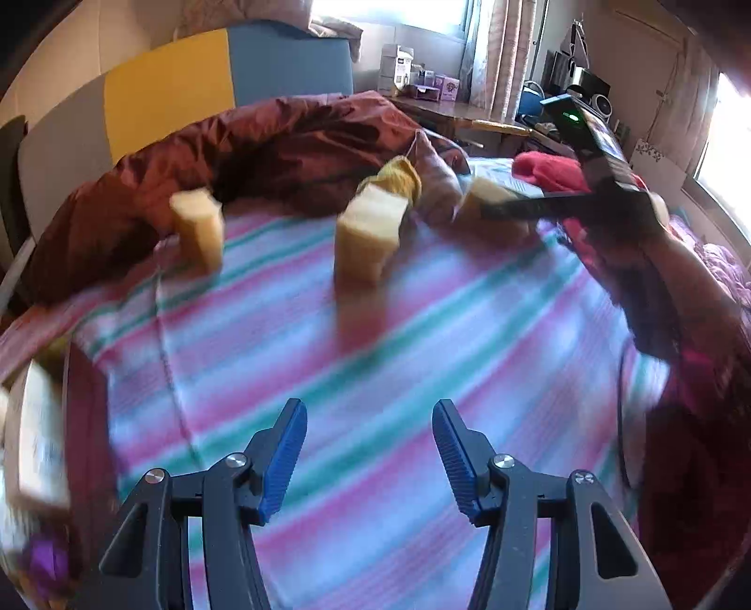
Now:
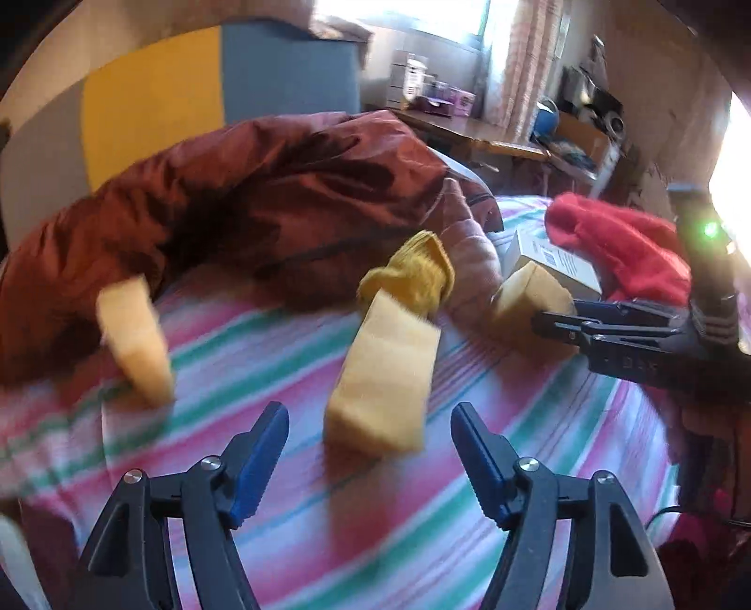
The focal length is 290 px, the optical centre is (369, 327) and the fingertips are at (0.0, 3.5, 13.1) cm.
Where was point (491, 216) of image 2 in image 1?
[457, 160]
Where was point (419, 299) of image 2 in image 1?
[395, 191]
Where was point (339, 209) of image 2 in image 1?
[341, 154]
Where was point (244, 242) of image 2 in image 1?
[274, 175]
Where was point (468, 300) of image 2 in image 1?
[435, 205]
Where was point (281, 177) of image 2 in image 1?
[301, 133]
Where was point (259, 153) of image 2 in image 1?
[283, 119]
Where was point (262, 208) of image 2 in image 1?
[287, 152]
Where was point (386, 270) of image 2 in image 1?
[372, 177]
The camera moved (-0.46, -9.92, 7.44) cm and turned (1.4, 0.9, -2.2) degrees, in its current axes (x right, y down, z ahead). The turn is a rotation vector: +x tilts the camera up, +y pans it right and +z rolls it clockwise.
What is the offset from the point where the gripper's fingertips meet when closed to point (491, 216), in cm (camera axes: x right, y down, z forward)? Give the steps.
Match in image 1: (457, 160)
Lens distortion: too large to triangulate
Depth ≈ 27.7 cm
Right of the camera ≈ 13.2 cm
Down from the camera ≈ -12.1 cm
Offset = (right, down, depth) - fingertips = (13.2, -12.1, 27.7) - (0.0, 3.5, 13.1) = (13.2, -15.6, 14.6) cm
Would closing now pinch that exact spot? no
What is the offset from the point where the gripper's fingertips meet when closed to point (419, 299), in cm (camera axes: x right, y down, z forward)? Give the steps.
Match in image 1: (395, 191)
Lens distortion: too large to triangulate
Depth ≈ 17.3 cm
Right of the camera = (x - centre x) * depth / focal length = (419 - 369) * 17.3 / 290 = 3.0 cm
Down from the camera = (y - centre y) * depth / focal length = (299 - 327) * 17.3 / 290 = -1.7 cm
Offset = (right, down, depth) - fingertips = (3.0, -1.7, 17.3) - (0.0, 3.5, 13.1) = (3.0, -5.2, 4.2) cm
Would closing now pinch that exact spot? no
